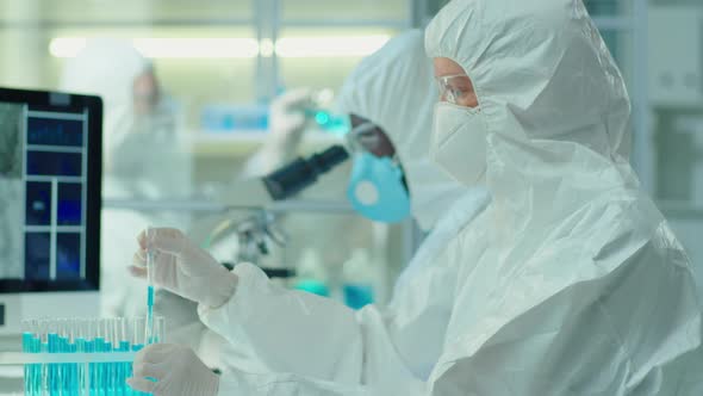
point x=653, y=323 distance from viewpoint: 189 cm.
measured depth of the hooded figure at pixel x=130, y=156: 346 cm.
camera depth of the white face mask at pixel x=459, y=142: 209 cm.
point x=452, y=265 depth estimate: 229 cm.
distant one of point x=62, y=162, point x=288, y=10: Point x=288, y=10.
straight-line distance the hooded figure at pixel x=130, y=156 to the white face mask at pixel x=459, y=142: 155 cm.
